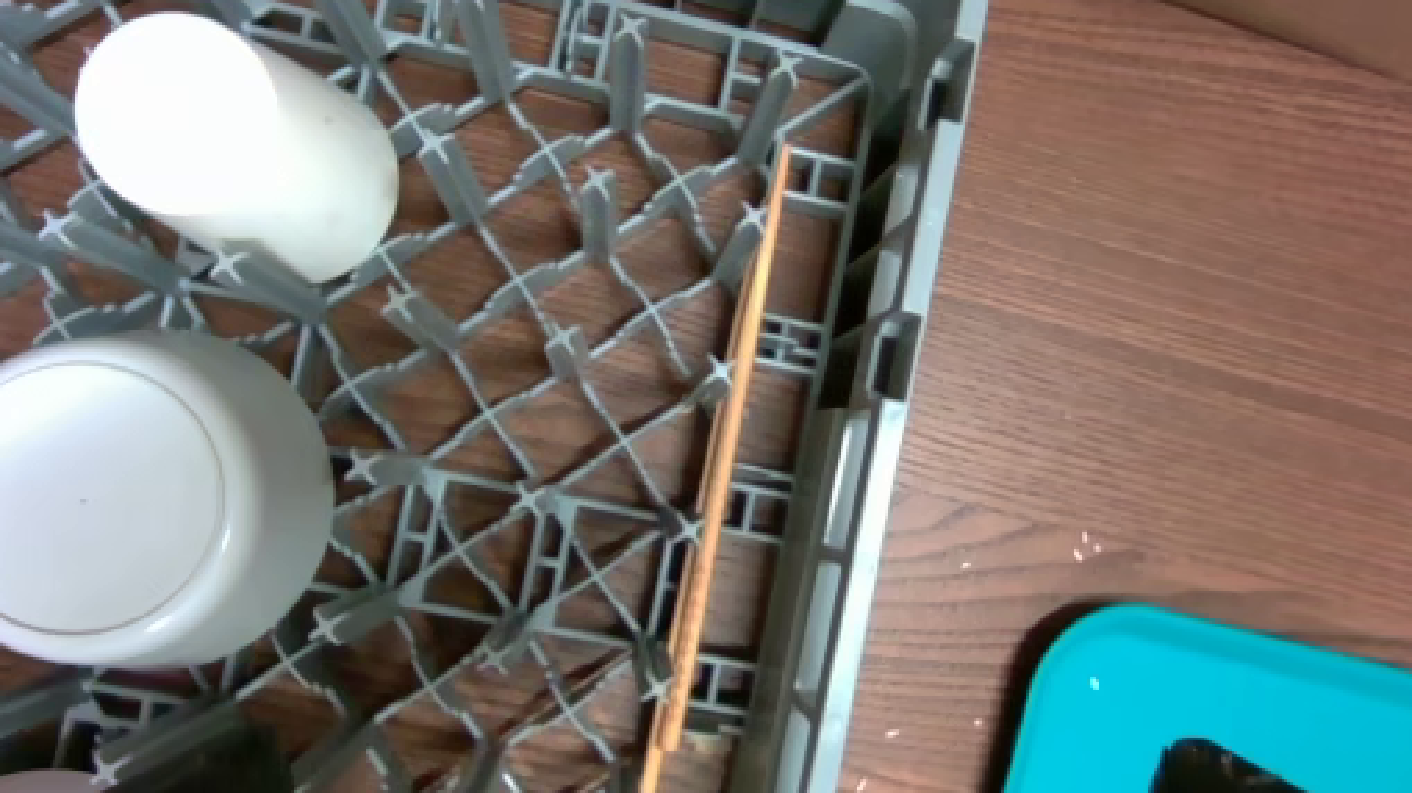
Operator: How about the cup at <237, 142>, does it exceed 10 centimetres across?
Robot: no
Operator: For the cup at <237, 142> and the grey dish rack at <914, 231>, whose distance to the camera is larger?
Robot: the grey dish rack
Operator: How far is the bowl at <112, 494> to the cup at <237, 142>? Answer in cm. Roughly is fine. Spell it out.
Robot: eleven centimetres
